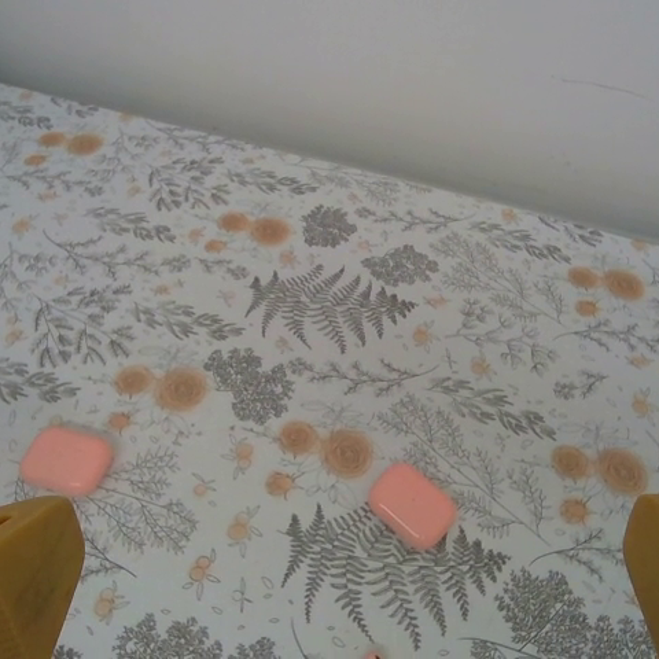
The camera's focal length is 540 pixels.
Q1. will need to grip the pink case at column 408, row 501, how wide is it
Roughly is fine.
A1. Approximately 59 mm.

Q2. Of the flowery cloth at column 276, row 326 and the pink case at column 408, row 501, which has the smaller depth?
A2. The pink case is closer.

